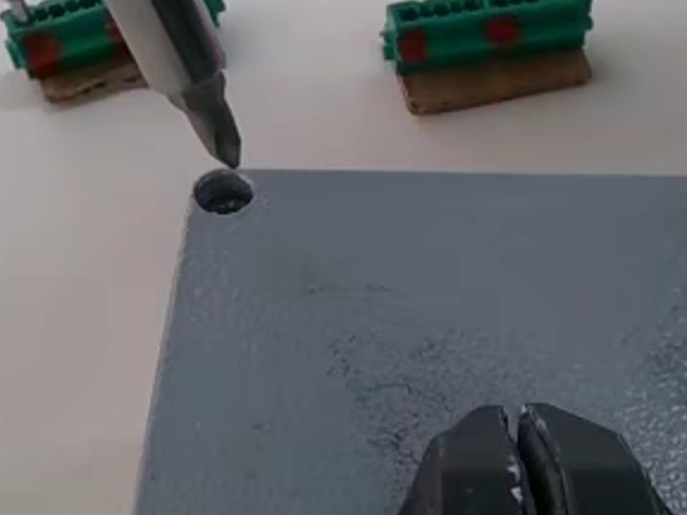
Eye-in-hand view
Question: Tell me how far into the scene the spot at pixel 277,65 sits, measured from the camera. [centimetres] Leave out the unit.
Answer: 21.0

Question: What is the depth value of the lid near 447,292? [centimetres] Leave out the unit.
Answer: 11.3

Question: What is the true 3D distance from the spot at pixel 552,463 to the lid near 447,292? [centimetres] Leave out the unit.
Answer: 3.3

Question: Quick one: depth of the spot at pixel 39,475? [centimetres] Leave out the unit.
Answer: 14.4

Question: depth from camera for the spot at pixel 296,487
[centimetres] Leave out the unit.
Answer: 9.7

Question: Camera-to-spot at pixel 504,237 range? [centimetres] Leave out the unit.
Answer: 11.8

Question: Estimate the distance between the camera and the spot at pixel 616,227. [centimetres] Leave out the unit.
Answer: 11.8

